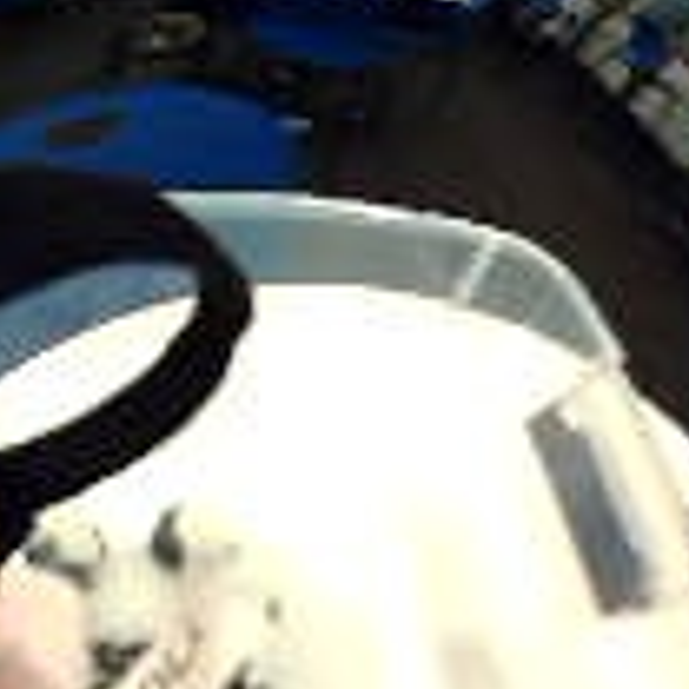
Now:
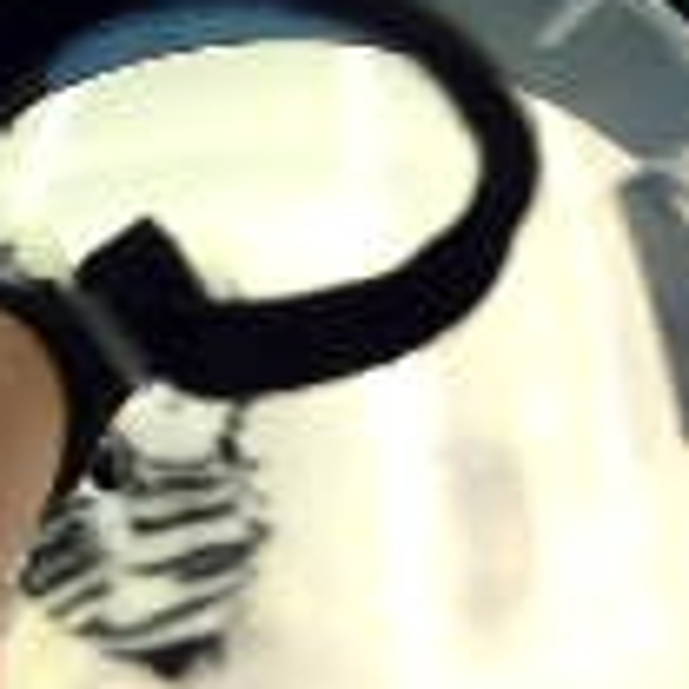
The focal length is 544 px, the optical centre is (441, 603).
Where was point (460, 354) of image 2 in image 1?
[451, 565]
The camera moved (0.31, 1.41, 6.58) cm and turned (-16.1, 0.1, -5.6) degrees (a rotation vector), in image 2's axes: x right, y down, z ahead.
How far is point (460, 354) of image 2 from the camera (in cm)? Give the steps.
Same point in image 1: (451, 565)
Lens distortion: too large to triangulate
Depth ≈ 29.6 cm
